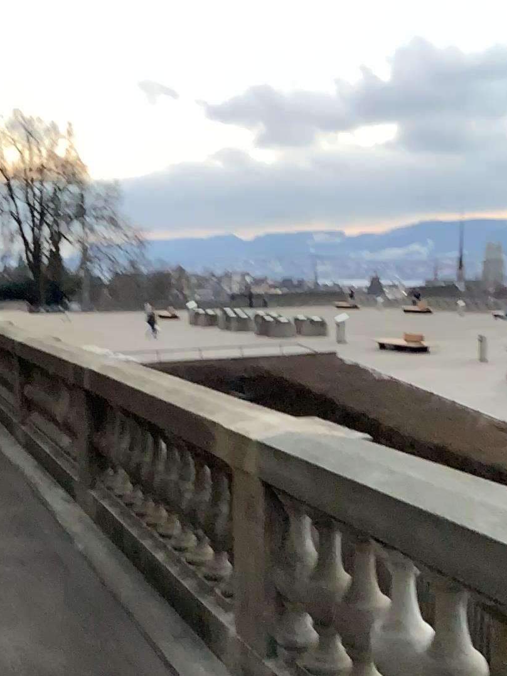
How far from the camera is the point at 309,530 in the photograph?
143 inches

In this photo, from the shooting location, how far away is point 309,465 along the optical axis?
3337 millimetres

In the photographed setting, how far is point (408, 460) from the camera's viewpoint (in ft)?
10.4

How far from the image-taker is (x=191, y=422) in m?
4.48

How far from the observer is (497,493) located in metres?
2.76

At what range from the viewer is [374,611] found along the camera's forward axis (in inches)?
124
